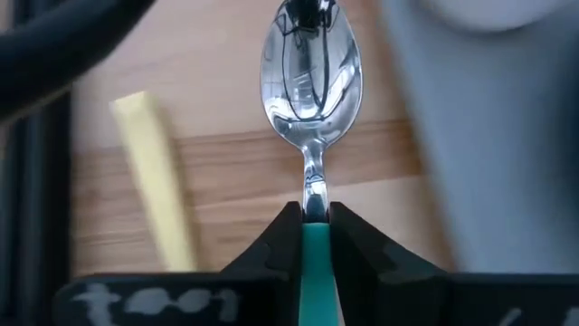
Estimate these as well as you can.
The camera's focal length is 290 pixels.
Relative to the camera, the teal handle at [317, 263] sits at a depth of 93 millimetres.
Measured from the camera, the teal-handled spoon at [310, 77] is 107 millimetres away.
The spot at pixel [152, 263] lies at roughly 142 millimetres from the camera.
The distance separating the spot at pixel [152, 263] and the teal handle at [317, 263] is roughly 92 millimetres.
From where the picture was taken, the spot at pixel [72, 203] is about 148 millimetres away.
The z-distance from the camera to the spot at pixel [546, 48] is 160 millimetres.
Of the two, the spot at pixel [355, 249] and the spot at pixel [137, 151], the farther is the spot at pixel [137, 151].
